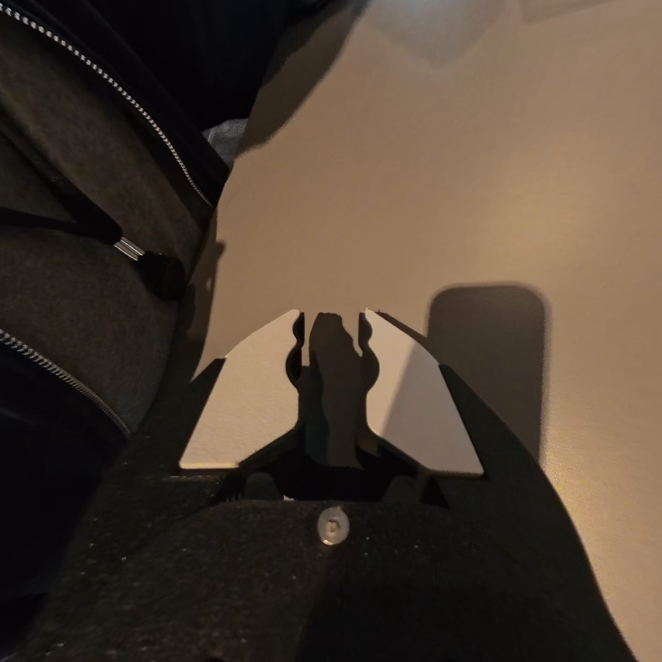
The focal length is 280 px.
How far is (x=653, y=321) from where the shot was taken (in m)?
0.104

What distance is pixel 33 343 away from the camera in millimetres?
146

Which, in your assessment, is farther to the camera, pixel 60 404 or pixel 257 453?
pixel 60 404

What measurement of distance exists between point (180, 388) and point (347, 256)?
0.159 metres

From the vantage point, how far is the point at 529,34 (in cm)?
15.3

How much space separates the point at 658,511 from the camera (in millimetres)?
92

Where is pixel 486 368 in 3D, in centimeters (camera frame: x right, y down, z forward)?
(7.0, 1.7, 12.4)

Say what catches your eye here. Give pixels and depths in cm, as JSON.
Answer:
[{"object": "beige table", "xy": [430, 179], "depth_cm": 16.0}]

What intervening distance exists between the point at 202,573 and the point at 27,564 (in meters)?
0.246

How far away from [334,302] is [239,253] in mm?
100

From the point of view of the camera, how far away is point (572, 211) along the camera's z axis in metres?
0.124

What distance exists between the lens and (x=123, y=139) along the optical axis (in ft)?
0.614

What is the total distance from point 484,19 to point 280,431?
25.9 cm

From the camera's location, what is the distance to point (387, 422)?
7.4 cm

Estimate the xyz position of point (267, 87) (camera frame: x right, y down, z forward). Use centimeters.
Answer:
(-6.0, -22.8, 26.0)

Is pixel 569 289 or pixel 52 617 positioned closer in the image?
pixel 52 617

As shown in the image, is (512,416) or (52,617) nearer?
(52,617)

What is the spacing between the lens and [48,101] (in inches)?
6.00
